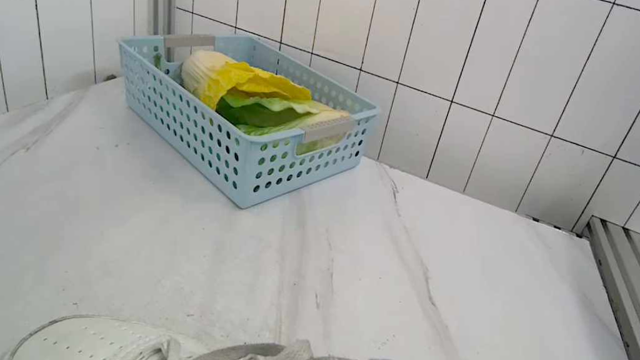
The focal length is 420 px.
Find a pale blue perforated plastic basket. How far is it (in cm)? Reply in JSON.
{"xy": [259, 167], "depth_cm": 40.6}
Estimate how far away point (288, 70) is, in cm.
61.5
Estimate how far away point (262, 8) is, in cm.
62.5
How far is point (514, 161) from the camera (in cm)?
59.2
